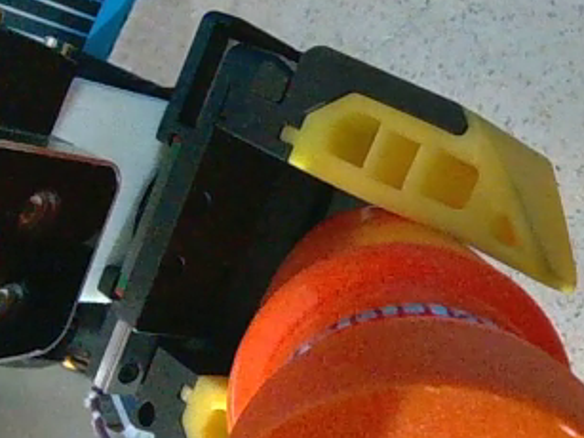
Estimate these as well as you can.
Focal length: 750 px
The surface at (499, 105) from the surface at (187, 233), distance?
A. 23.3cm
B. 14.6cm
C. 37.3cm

A

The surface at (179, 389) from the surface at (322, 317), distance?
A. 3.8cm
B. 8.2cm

B

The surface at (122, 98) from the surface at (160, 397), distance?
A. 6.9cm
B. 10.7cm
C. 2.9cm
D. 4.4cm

A

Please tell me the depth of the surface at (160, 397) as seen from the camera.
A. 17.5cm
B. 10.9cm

A

